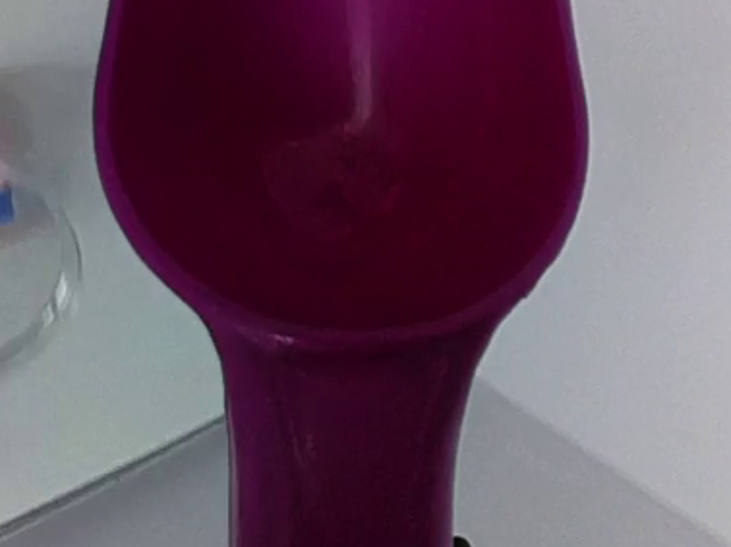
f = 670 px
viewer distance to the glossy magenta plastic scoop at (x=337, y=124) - 10.8 cm
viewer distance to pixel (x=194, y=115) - 8.8 cm
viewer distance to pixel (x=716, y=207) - 41.9 cm
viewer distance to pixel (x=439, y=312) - 6.6 cm
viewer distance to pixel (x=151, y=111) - 7.8 cm
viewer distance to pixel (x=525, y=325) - 57.1 cm
